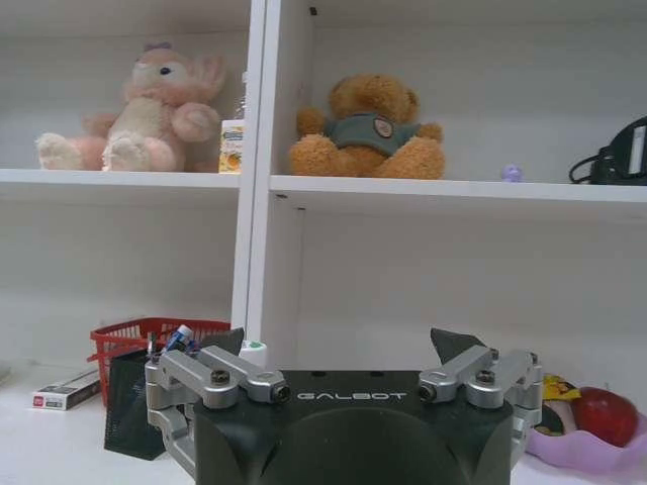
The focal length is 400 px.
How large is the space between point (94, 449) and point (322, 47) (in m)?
0.720

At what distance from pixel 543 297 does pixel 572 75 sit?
0.381 m

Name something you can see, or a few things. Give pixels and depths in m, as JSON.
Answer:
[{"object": "pink bowl", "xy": [591, 454], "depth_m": 0.466}]

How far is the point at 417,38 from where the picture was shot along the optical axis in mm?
704

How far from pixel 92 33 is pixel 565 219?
3.065 ft

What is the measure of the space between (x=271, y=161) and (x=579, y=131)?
535 millimetres

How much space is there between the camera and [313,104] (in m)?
0.726

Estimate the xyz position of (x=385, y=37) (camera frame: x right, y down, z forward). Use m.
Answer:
(0.121, -0.377, 0.712)

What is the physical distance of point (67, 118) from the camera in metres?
0.801

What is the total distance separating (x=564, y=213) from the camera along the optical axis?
0.546 m

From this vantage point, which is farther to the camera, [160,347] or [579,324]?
[579,324]

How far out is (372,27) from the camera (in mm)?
716

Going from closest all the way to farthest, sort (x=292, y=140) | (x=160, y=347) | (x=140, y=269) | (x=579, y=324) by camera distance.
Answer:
(x=160, y=347) < (x=292, y=140) < (x=579, y=324) < (x=140, y=269)

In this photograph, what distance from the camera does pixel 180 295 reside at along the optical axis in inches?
29.65

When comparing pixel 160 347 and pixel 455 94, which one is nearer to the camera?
pixel 160 347

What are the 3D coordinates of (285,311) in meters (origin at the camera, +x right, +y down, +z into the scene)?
(-0.052, 0.102, 0.613)

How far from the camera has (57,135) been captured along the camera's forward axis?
1.873 ft

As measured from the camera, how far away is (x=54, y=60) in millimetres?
809
